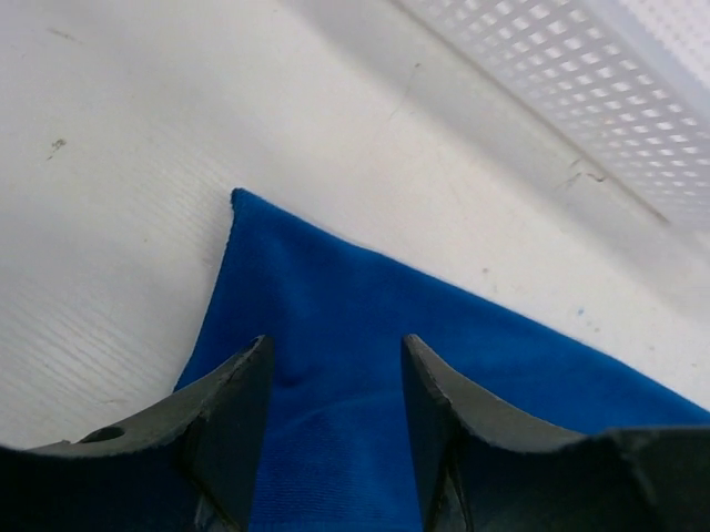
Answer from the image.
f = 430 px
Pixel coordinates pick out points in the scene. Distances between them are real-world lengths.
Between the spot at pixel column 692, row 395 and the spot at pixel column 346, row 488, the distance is 265 millimetres.
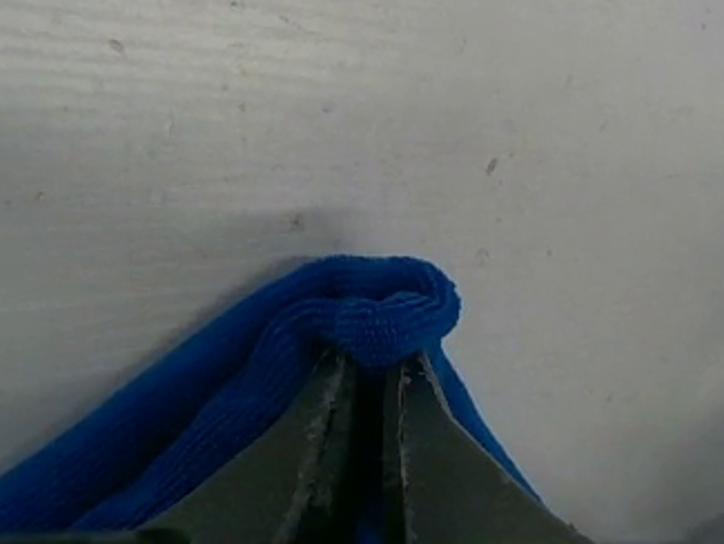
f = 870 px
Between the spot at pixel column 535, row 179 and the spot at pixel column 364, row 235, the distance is 42 millimetres.
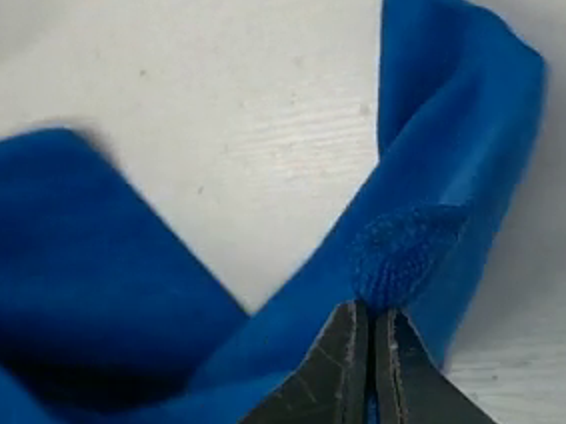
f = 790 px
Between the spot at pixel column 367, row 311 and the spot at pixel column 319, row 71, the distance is 243 millimetres.
